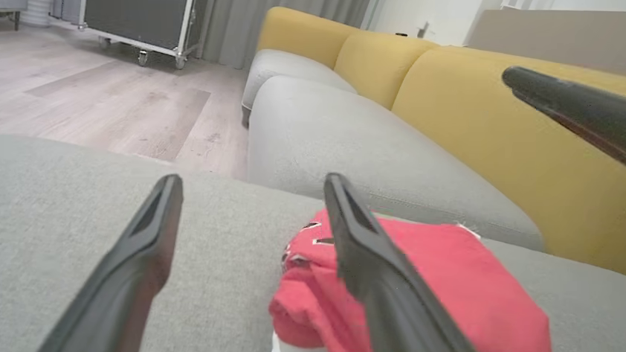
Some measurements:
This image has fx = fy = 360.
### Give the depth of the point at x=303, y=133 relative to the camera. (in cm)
83.1 centimetres

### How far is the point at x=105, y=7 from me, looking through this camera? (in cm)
215.3 centimetres

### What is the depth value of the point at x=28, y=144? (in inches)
14.0 inches

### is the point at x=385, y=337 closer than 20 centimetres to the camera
Yes

